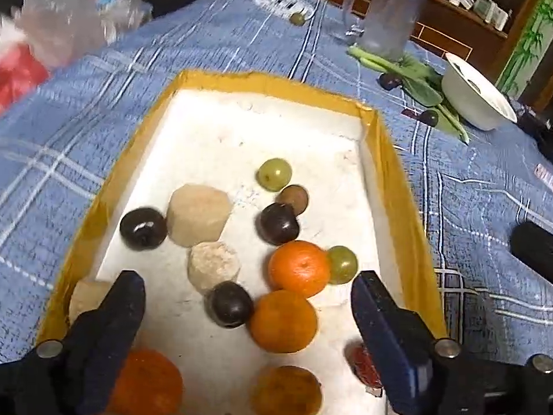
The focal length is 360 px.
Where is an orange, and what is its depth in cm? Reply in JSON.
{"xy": [300, 268], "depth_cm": 19.5}
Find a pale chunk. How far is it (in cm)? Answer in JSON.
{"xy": [199, 210], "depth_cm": 20.7}
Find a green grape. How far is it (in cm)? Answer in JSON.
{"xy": [274, 173], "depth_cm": 26.1}
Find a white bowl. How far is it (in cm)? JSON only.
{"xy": [471, 94], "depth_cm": 41.5}
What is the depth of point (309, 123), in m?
0.326
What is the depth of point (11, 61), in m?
0.535
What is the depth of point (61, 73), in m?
0.303
